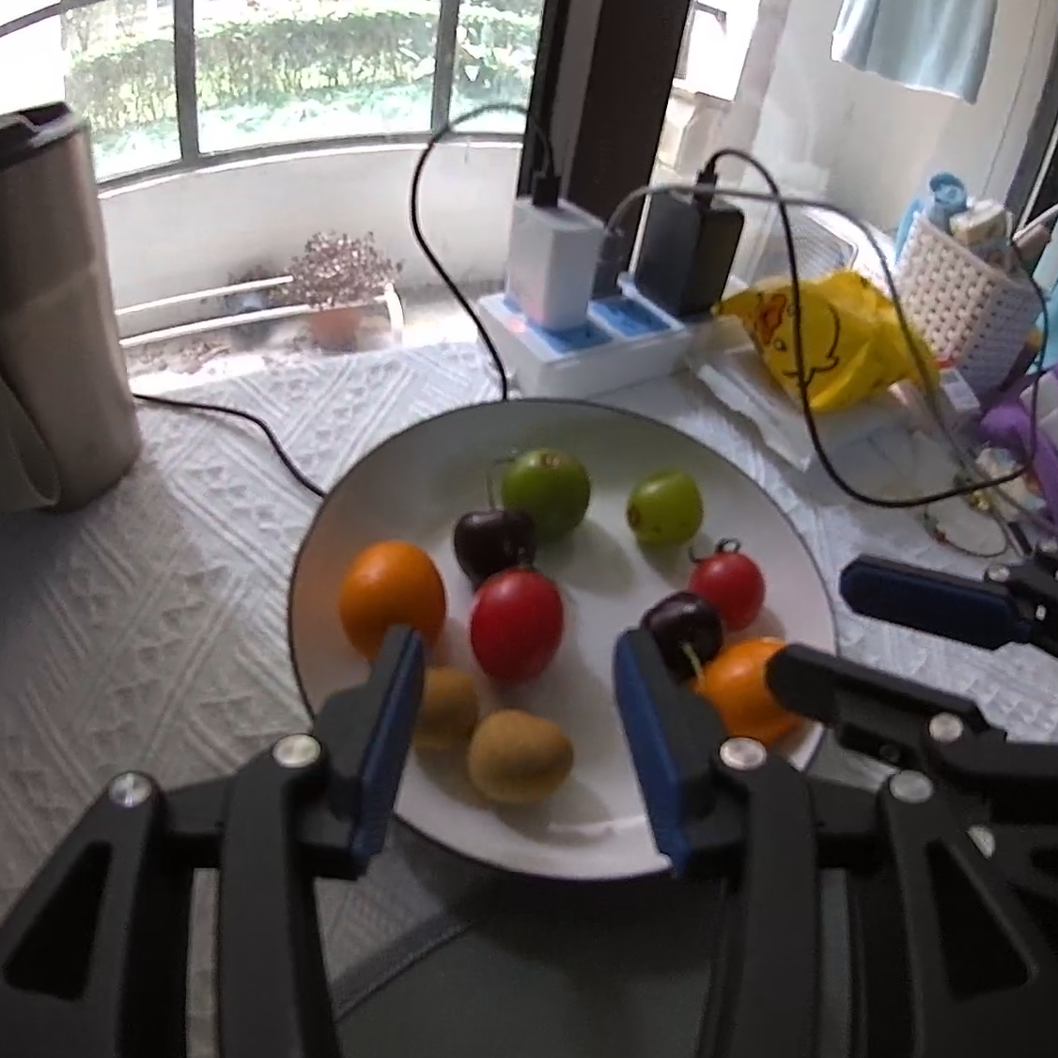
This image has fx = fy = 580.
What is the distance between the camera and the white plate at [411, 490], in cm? Around 20.6 centimetres.
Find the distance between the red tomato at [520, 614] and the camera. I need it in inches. Depth: 6.1 inches.
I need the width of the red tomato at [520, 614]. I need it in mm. About 26 millimetres across.
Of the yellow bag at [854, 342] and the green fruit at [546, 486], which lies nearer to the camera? The green fruit, by the look of it.
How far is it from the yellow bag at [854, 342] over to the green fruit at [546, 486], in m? 0.182 metres or so.
